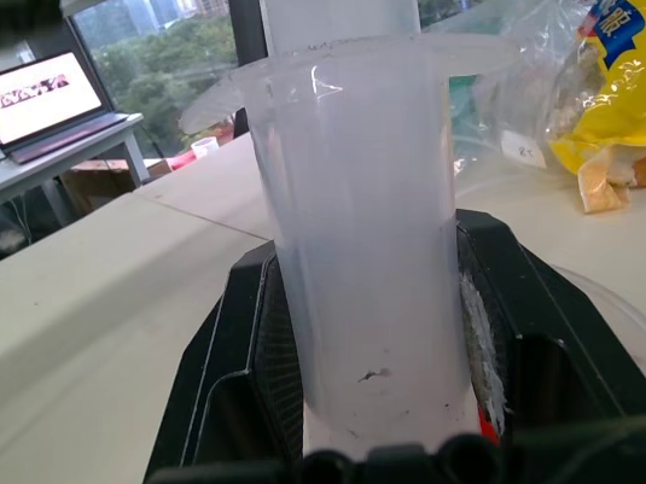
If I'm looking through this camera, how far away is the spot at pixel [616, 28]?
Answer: 0.279 m.
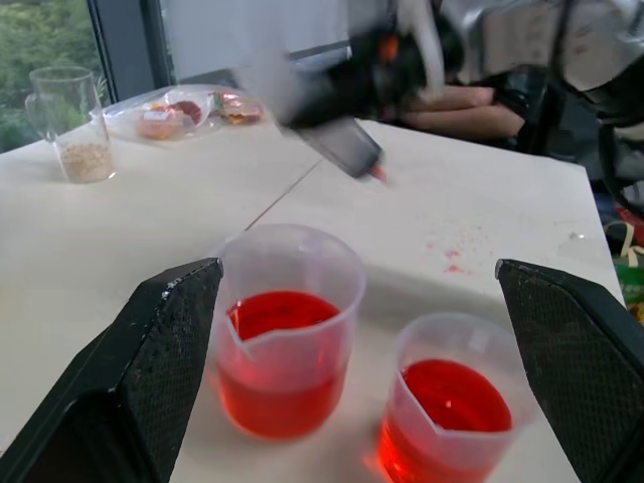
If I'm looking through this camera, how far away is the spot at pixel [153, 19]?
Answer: 0.903 m.
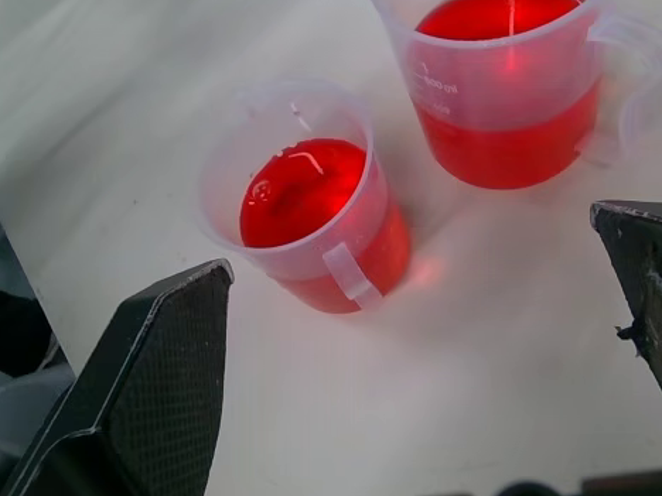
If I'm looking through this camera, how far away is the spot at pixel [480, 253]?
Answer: 0.250 m.
